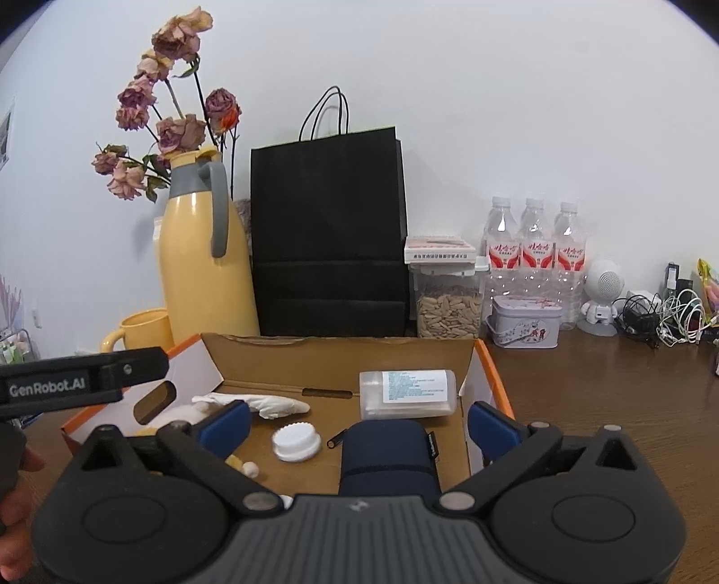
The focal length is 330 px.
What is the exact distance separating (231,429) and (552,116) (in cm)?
66.6

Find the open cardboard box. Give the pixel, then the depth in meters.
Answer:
(342, 355), 0.357 meters

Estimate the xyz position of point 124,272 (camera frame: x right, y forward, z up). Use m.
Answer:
(-0.666, 0.765, 0.145)

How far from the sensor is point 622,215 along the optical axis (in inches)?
18.54

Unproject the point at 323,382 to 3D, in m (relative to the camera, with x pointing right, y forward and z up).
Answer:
(-0.042, 0.374, -0.066)

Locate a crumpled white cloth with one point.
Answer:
(256, 402)

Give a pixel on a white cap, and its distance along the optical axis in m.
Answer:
(297, 443), 0.268 m

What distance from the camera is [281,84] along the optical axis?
1.733 ft

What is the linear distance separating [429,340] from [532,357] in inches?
8.13

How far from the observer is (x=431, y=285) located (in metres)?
0.478

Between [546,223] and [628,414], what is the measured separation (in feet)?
1.186

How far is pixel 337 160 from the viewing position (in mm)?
465

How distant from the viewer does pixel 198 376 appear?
0.362m

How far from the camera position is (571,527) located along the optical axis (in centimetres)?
4.2

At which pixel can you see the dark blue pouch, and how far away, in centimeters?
(387, 454), 23.1 centimeters

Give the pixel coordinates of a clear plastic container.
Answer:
(407,393)

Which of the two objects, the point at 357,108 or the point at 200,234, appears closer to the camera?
the point at 200,234

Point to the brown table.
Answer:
[607, 373]

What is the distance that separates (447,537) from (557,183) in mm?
631

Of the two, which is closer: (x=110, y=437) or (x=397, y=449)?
(x=110, y=437)

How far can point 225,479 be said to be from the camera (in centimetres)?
6.1

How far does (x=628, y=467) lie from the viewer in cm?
5.9

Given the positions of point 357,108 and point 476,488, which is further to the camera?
point 357,108
